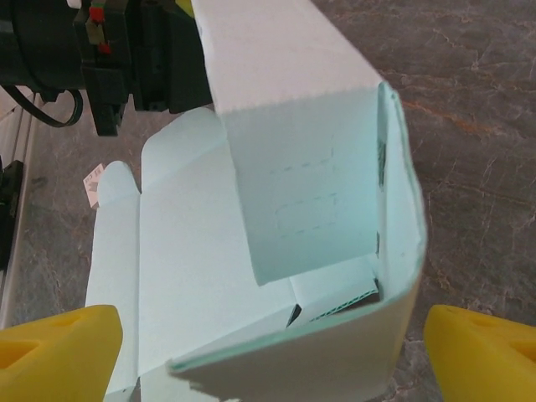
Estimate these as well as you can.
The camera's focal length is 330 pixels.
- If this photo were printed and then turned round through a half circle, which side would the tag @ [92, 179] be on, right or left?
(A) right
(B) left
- A
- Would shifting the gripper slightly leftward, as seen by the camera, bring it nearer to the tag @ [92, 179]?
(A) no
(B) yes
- B
